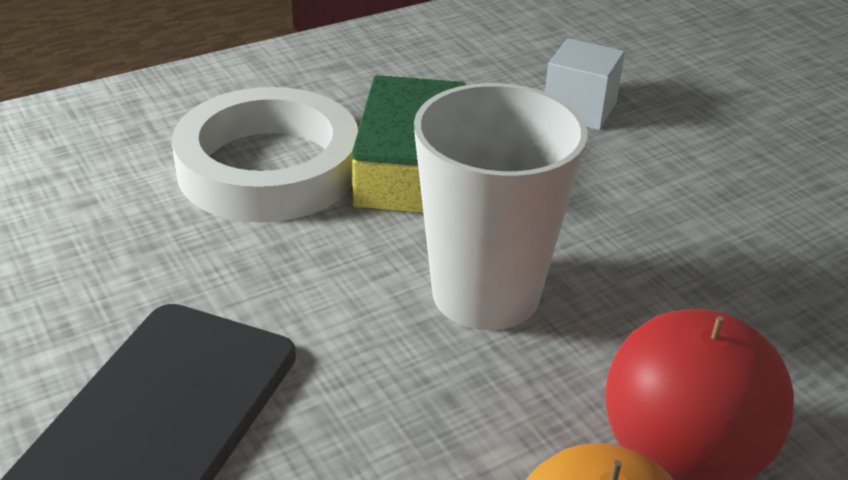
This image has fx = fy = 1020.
The z-distance from the camera to the point at (751, 449) is fifteen inches.
Along the camera's viewing axis, the point at (718, 375) is fifteen inches out.
The distance separating the point at (457, 82) and the cup near (491, 210) is roughly seven inches.
Of the block near (586, 79) and the cup near (491, 210), the one in front from the camera's view is the cup.
When the point at (844, 65) and the point at (178, 246) are compared by camera distance, the farther is the point at (844, 65).
The distance from the camera to the point at (203, 68) is twenty-seven inches.
From the camera's viewpoint, the farther of the point at (457, 82) and the point at (748, 363) is the point at (457, 82).
In the real scene, the block near (586, 79) and the point at (178, 246) are separated by ten inches, point to point.
